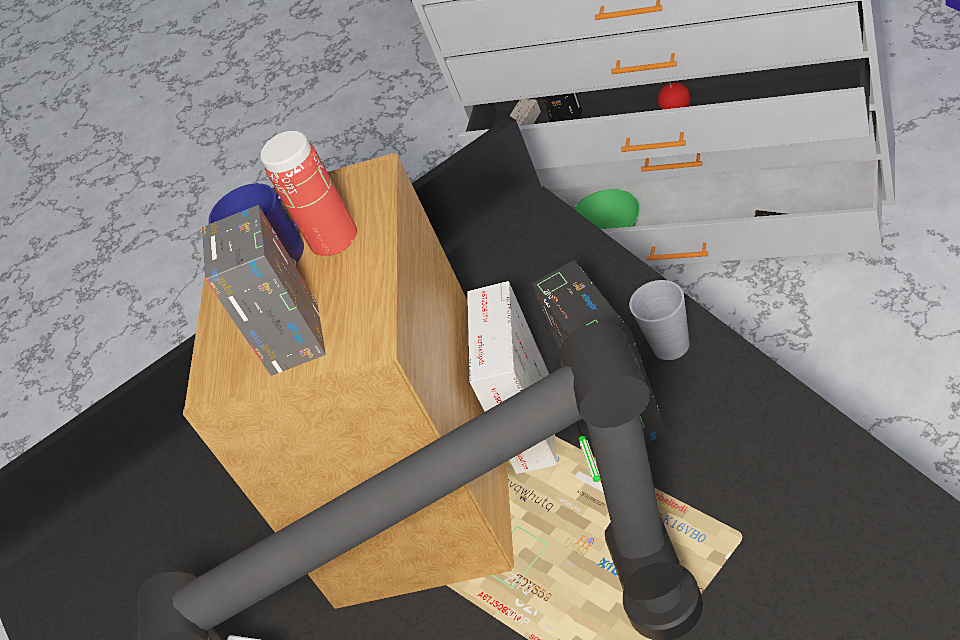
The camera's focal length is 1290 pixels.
(1) Tell me the distance between the camera and the cup near (660, 306).
Solution: approximately 1.83 meters
(2) Who's farther from the camera here, the box near (505, 360) or the point at (230, 412)?
Solution: the box near (505, 360)
(3) Estimate depth: the point at (343, 407).
Solution: approximately 1.43 meters
(4) Between the screwdriver near (588, 456) and the jar near (308, 193), which is further from where the shot was taken?
Solution: the screwdriver
(5) The cup near (660, 306) and the screwdriver near (588, 456): distance?
Solution: approximately 0.24 meters
(6) Does the point at (531, 190) or the point at (68, 206) sit farther from the camera?
Solution: the point at (68, 206)
